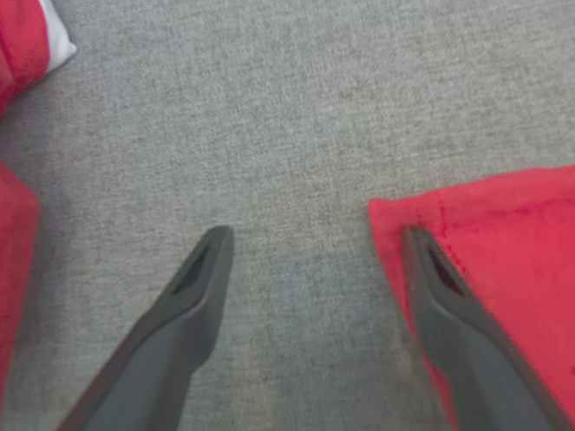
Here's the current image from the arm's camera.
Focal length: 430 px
Comparing how far pixel [177, 334] and pixel [519, 10] are from the camera, the farther is pixel [519, 10].
Judging by eye, pixel [279, 240] is 11.5 centimetres from the camera.
Relative to the camera, pixel [316, 234] sits at a depth of 11.4 centimetres.
